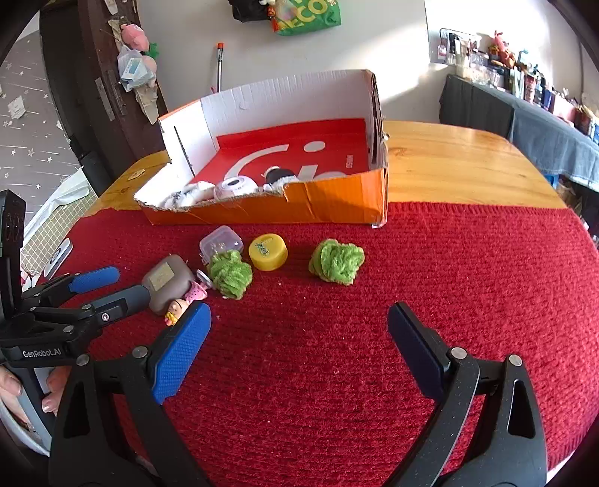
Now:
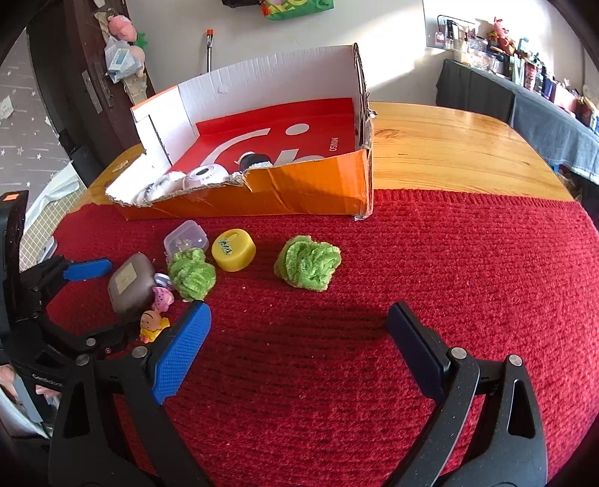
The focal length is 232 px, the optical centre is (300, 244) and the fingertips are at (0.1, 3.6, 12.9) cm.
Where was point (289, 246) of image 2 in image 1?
[322, 247]
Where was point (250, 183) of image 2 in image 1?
[288, 194]
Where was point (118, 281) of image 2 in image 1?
[154, 280]
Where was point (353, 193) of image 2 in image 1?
[371, 205]
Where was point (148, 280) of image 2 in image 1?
[186, 278]
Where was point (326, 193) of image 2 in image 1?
[350, 204]
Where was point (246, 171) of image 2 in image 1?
[286, 184]
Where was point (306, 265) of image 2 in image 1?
[338, 262]
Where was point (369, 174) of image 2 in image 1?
[385, 189]
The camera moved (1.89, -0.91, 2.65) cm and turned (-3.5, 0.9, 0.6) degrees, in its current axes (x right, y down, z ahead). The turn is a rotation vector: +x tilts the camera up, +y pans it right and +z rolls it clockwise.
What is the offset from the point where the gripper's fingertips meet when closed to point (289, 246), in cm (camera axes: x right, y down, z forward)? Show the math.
Match in image 1: (322, 247)
Lens distortion: small
With the camera's turn undone = (322, 247) rotated by (3.5, -0.9, -0.6) degrees = (318, 233)
Disparity in x = 318 − 289 = 29 px
Pixels from centre = 318 − 300 = 18 px
Depth = (focal length × move right − pixels from centre × move ahead) ÷ disparity = (232 × 1.89 − 18 × 2.65) ÷ 29 = (438.48 − 47.7) ÷ 29 = 390.78 ÷ 29 = 13.5 cm
Right of the camera = (x − centre x) × depth ÷ focal length = (289 − 300) × 13.5 ÷ 232 = -0.6 cm
Down from the camera = (y − centre y) × depth ÷ focal length = (246 − 244) × 13.5 ÷ 232 = 0.1 cm
Offset = (right, down, depth) − fingertips = (-0.6, 0.1, 13.5) − (0.1, 3.6, 12.9) = (-0.7, -3.5, 0.6) cm
Between the fingers? no
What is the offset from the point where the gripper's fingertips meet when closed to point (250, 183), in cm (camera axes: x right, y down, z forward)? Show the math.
Match in image 1: (288, 194)
Lens distortion: small
With the camera's turn undone = (288, 194) rotated by (3.5, -0.9, -0.6) degrees = (284, 179)
Disparity in x = 284 − 250 = 34 px
Pixels from centre = 284 − 300 = -16 px
Depth = (focal length × move right − pixels from centre × move ahead) ÷ disparity = (232 × 1.89 − (-16) × 2.65) ÷ 34 = (438.48 − (-42.4)) ÷ 34 = 480.88 ÷ 34 = 14.1 cm
Right of the camera ≈ -3.2 cm
Down from the camera ≈ -3.9 cm
Offset = (right, down, depth) − fingertips = (-3.2, -3.9, 14.1) − (0.1, 3.6, 12.9) = (-3.3, -7.5, 1.2) cm
Between the fingers? no
